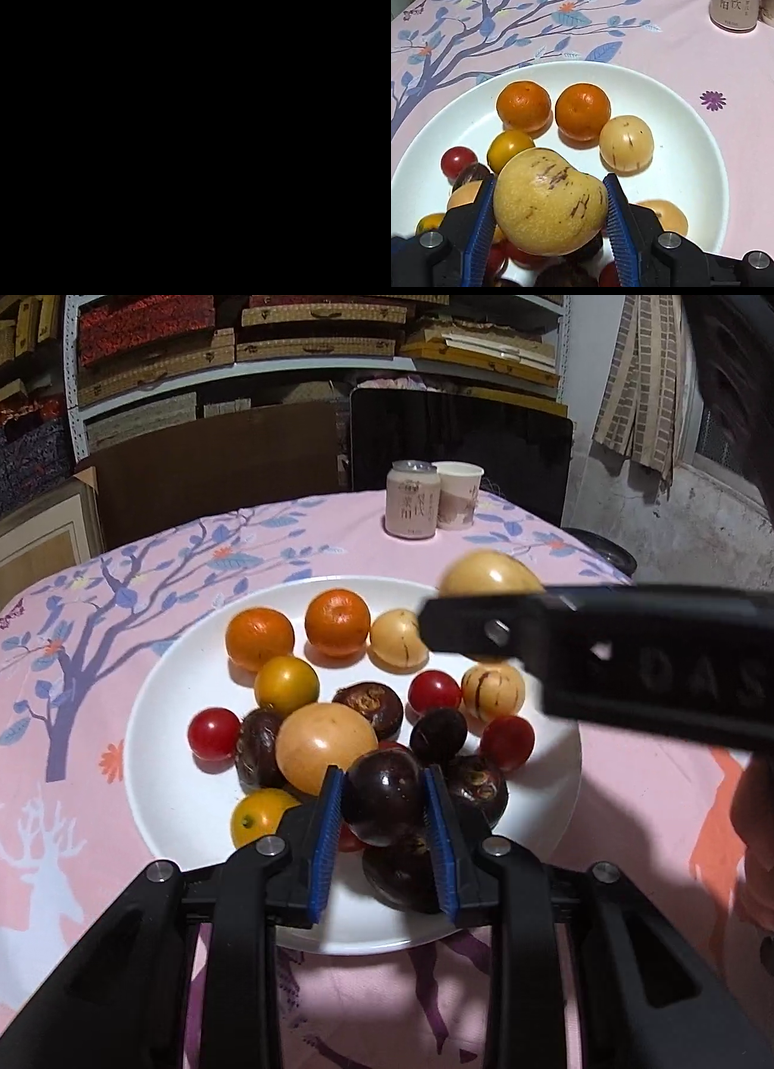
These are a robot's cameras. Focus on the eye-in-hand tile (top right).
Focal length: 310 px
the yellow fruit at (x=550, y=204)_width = 42 millimeters
